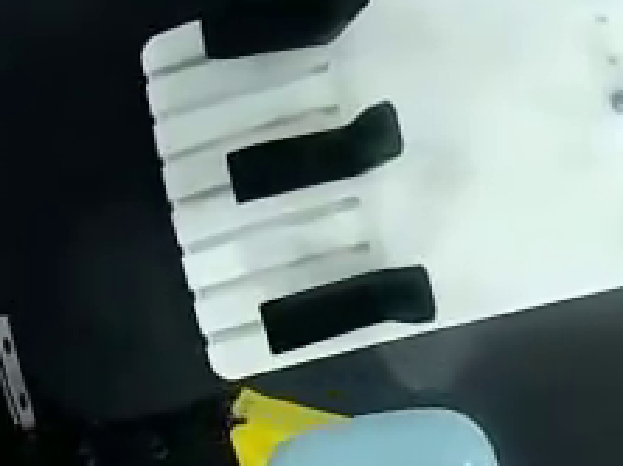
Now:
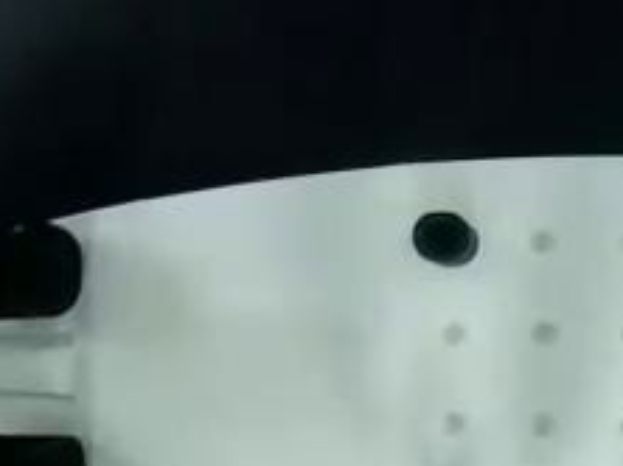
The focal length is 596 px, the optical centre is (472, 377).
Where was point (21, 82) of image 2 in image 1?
out of view
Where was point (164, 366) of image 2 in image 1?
[425, 62]
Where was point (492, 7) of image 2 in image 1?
out of view
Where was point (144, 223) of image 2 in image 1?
out of view
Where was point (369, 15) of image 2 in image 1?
out of view
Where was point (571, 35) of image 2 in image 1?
out of view
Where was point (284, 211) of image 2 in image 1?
out of view
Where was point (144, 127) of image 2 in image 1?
out of view
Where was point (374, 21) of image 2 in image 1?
out of view
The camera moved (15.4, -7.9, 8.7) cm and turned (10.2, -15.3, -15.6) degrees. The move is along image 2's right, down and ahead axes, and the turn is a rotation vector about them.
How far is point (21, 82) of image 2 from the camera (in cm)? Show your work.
Same point in image 1: out of view, so can't triangulate
Depth by eye ≈ 16.2 cm
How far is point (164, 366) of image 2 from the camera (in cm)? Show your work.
Same point in image 1: (425, 62)
Lens distortion: too large to triangulate
Depth by eye ≈ 14.5 cm
